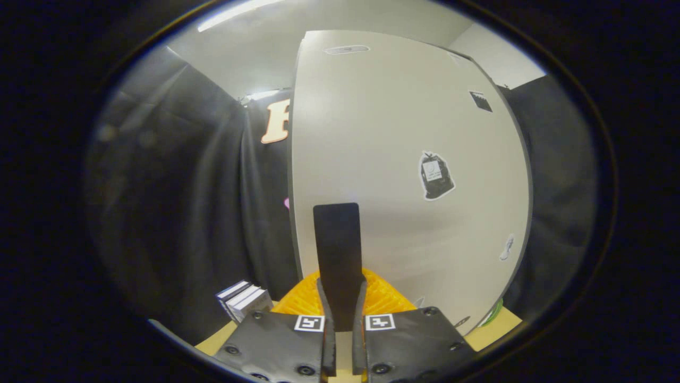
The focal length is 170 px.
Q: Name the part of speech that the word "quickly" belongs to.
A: Adverb
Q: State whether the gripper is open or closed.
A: The gripper is mostly closed, with its fingers close together around a dark flat object.
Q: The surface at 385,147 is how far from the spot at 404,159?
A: It comes to 2.2 cm.
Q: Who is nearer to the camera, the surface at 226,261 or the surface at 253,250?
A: Looks like the surface at 226,261.
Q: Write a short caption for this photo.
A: Wrist-camera view of a gripper facing a large pale panel with stickers
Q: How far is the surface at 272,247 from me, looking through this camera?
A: 74.7 cm.
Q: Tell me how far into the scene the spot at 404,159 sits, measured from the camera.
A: Close to 15.6 cm.
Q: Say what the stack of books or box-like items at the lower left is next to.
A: It is next to the black curtain, to the left of the gripper.
